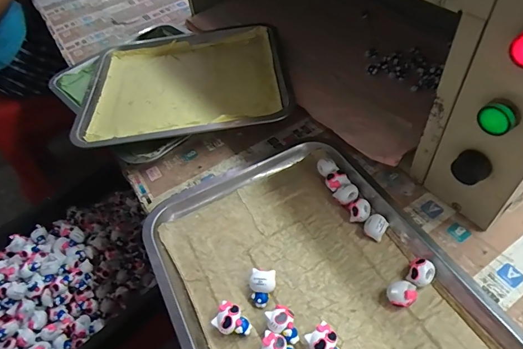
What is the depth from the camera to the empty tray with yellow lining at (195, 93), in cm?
59.7
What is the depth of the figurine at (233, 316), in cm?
34.0
